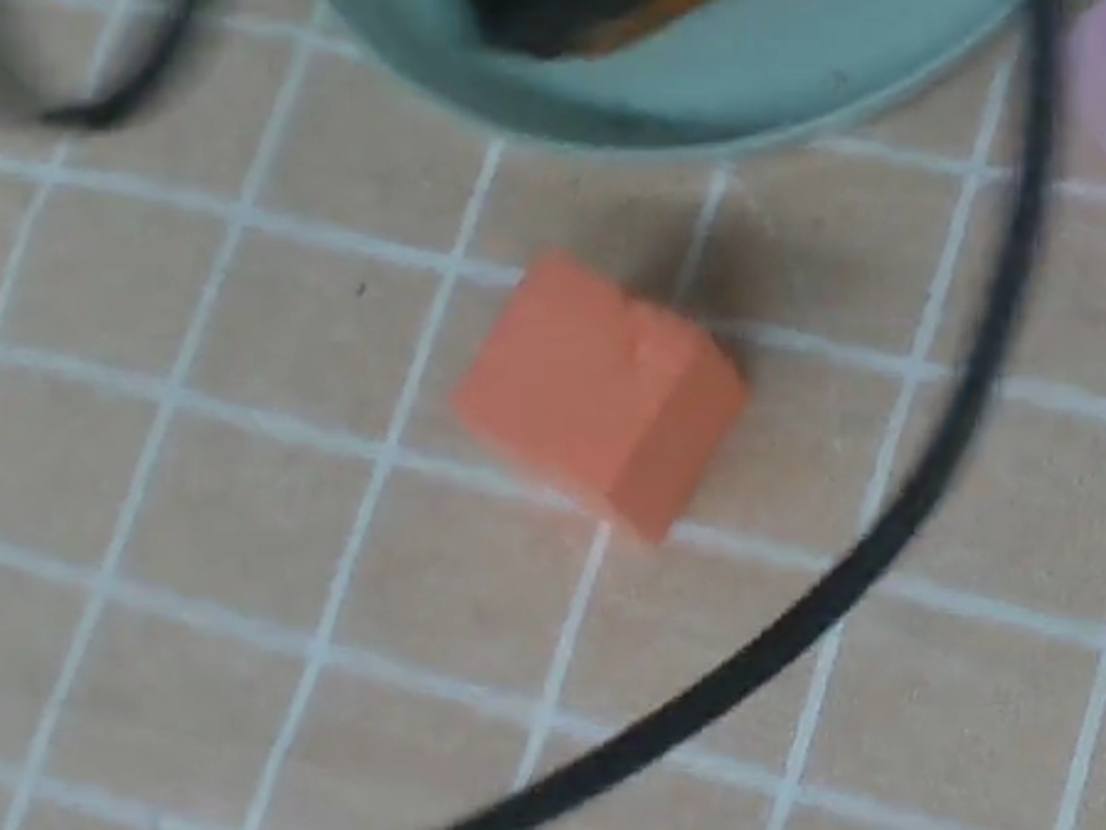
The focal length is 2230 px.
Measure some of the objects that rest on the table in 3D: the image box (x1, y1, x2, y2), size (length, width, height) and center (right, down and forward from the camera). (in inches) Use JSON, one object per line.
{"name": "orange block", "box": [453, 254, 749, 542], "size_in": [1.6, 1.4, 1.4], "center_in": [0.4, 0.0, 16.1]}

